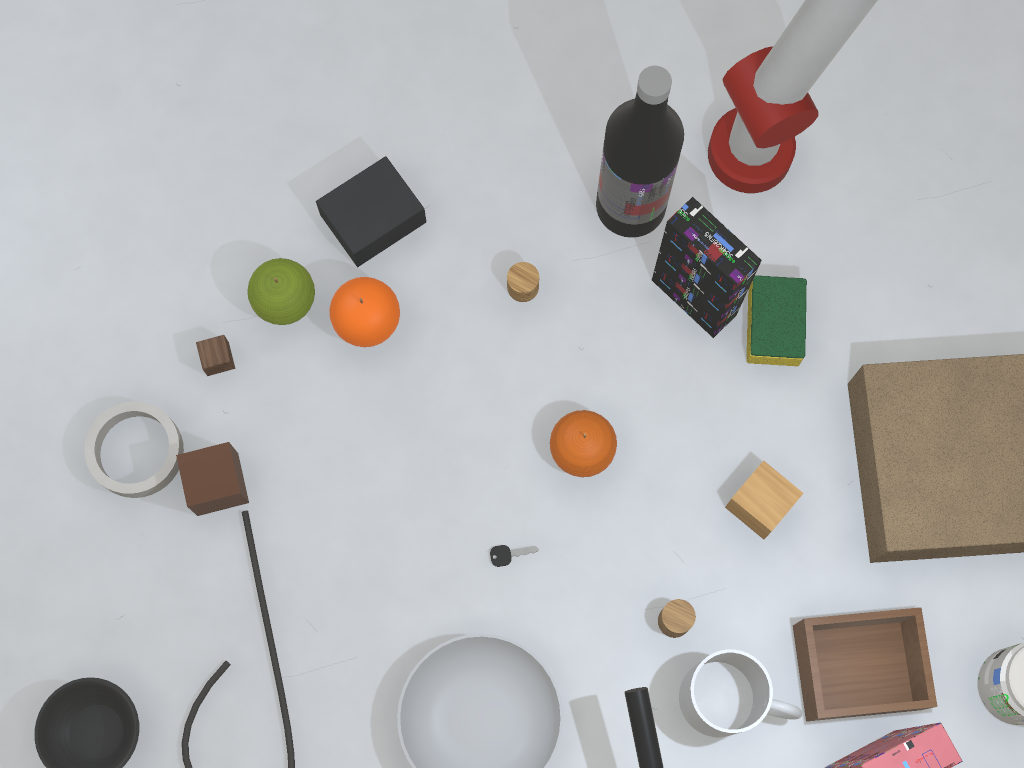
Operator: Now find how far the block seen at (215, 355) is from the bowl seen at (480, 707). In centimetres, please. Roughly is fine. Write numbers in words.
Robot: Forty-five centimetres
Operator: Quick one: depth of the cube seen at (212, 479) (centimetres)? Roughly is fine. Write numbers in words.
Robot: One hundred fifty-six centimetres
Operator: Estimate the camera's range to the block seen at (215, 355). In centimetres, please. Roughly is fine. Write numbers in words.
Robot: One hundred sixty-one centimetres
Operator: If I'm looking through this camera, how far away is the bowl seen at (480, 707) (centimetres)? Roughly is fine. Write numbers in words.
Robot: One hundred fifty-five centimetres
